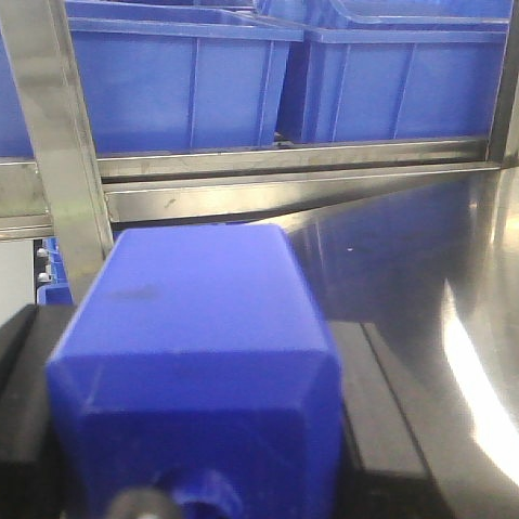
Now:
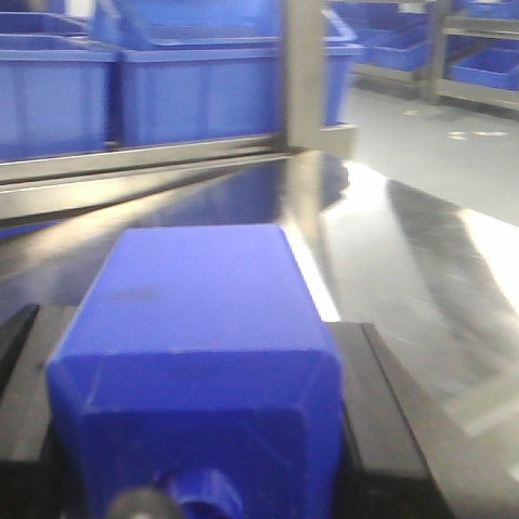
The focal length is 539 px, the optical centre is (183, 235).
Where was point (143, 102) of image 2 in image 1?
[330, 91]
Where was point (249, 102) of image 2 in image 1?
[458, 97]
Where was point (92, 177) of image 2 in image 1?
[263, 177]
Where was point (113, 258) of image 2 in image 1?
moved
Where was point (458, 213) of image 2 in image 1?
out of view
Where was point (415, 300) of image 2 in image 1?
out of view
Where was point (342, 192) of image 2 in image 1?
out of view
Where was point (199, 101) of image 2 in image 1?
[397, 93]
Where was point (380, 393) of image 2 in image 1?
on the gripper
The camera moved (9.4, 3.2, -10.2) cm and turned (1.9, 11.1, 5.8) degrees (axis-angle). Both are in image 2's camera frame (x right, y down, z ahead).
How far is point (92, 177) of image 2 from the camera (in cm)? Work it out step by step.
Match in image 1: (263, 177)
Lens distortion: small
Without the rotation = (263, 177) rotated by (-1.9, -11.1, -5.8) degrees = (153, 193)
Disparity in x = 153 - 92 = 61 px
Pixels from centre = 153 - 183 = -30 px
Depth = (focal length * move right - pixels from centre * move ahead) / disparity = (539 * 9.4 - (-30) * (-10.2)) / 61 = (5066.6 - 306) / 61 = 4760.6 / 61 = 78.0 cm
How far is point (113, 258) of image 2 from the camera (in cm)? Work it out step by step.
Match in image 1: it moved, so can't triangulate
Depth: about 11.9 cm
